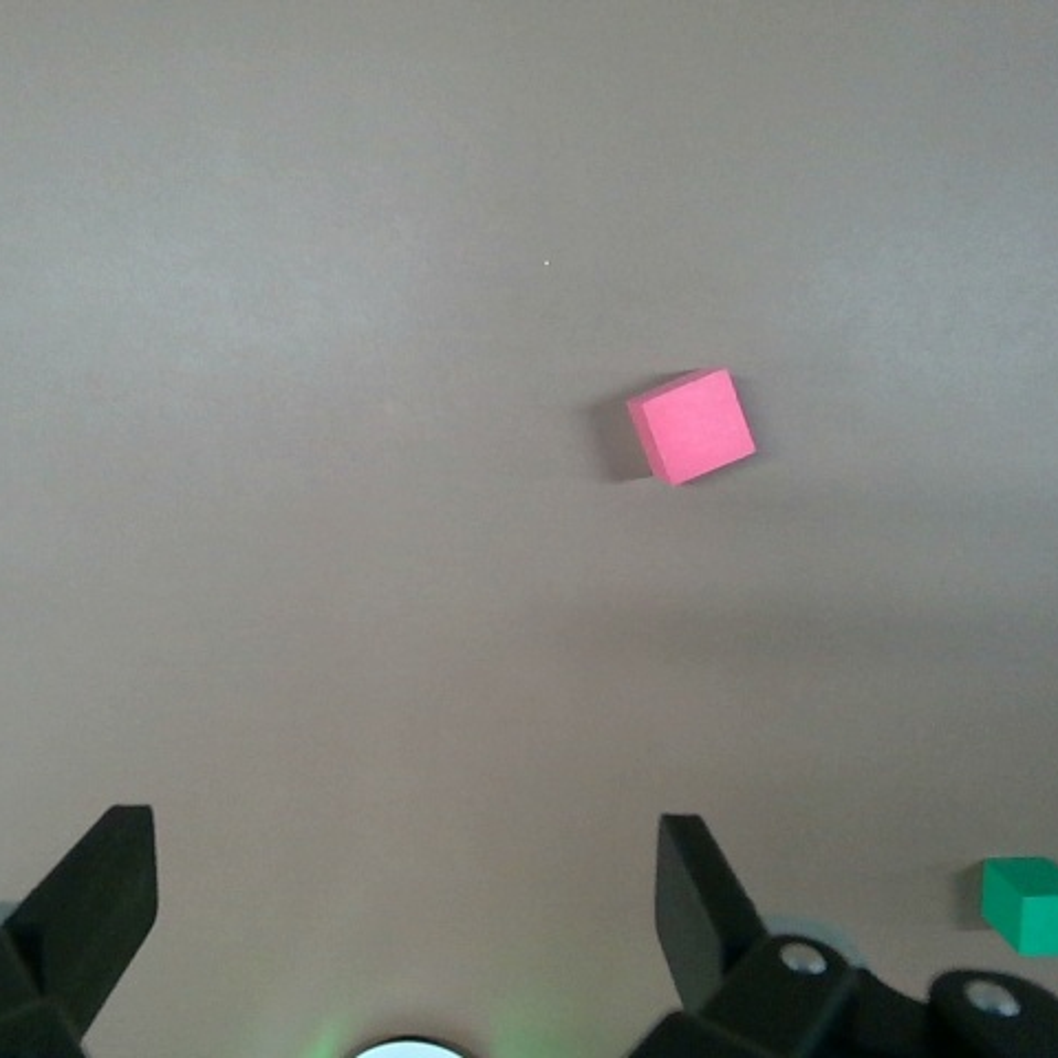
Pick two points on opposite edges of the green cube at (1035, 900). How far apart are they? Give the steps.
Actual size: about 7.0 cm
Edge pixels: (1035, 858), (1035, 955)
Size in pixels = 955 - 858 = 97 px
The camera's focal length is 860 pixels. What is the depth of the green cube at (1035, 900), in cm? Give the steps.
Depth = focal length * actual size / size in pixels = 860 * 7.0 / 97 = 62.1 cm
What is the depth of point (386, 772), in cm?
67.2
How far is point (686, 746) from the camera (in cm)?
66.0
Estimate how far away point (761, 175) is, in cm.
58.1
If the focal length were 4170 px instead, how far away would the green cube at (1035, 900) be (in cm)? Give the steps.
Depth = focal length * actual size / size in pixels = 4170 * 7.0 / 97 = 300.9 cm
